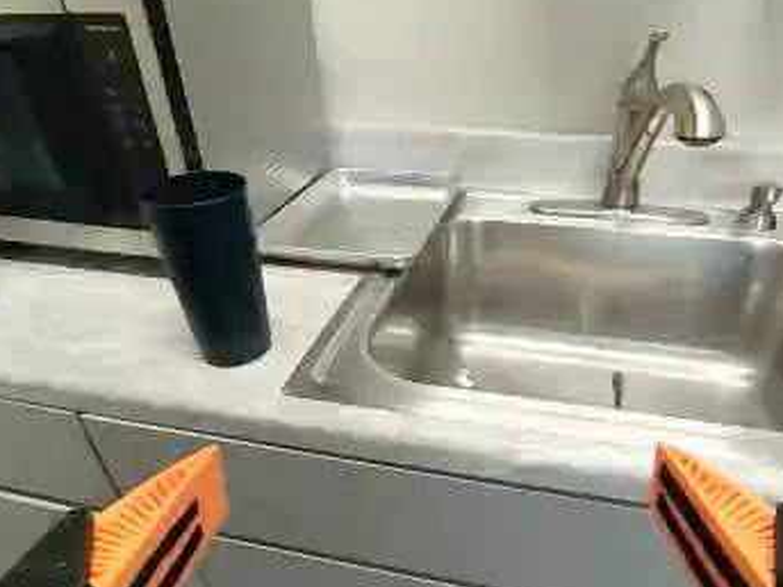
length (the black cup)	17.9 centimetres
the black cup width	7.3 centimetres
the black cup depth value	43.1 centimetres
